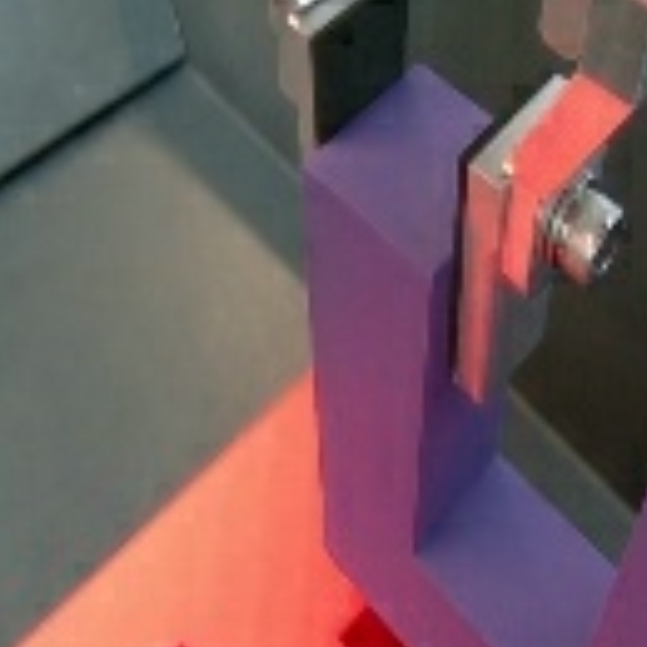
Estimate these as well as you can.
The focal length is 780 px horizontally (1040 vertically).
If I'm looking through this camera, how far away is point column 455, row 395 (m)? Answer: 0.155 m
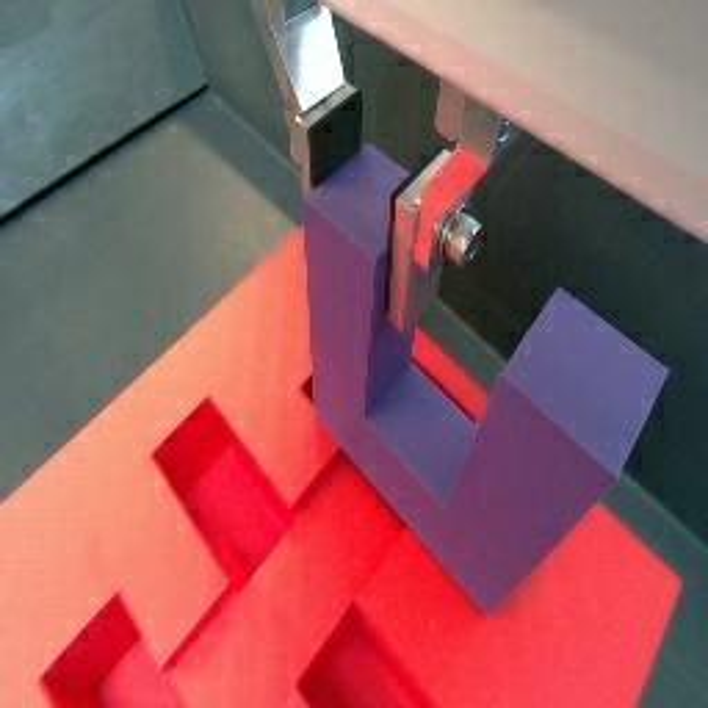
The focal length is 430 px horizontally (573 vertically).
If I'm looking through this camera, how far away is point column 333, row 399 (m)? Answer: 0.189 m
